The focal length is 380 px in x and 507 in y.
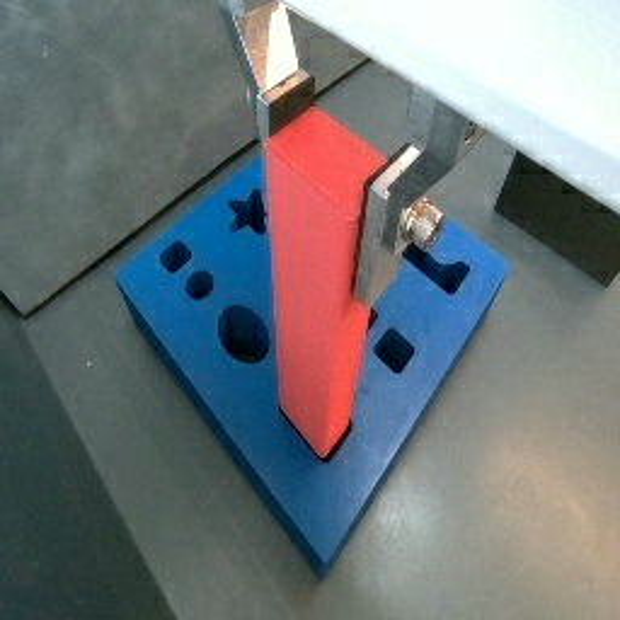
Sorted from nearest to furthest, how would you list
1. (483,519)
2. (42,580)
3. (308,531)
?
(42,580) → (308,531) → (483,519)

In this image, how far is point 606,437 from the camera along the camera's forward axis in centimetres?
28.9

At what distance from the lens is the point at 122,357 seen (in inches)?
12.69

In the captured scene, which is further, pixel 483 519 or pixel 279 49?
pixel 483 519

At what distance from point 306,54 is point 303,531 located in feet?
1.444

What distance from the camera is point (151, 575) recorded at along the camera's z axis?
0.246 metres

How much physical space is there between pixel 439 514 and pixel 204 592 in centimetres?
16.3

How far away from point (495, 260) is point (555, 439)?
113mm

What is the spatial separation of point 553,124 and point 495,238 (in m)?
0.360

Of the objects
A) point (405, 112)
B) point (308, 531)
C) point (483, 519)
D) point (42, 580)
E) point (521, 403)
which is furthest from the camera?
point (405, 112)

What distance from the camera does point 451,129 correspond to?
0.097 m

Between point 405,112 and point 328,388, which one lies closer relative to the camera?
point 328,388

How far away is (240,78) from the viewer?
1.446 feet

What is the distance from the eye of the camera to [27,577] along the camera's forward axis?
0.165 metres

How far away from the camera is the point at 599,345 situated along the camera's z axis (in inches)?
12.86

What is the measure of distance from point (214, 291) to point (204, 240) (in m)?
0.044

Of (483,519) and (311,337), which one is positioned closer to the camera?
(311,337)

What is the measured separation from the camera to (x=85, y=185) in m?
0.358

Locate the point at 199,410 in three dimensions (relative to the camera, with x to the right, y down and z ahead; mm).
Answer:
(-78, 56, 287)

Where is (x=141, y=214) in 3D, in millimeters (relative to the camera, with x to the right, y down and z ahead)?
(-165, -76, 386)

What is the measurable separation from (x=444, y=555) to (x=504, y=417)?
0.099m

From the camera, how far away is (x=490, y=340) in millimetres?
329

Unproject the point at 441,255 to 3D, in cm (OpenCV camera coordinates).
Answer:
(11.4, -3.5, 30.9)
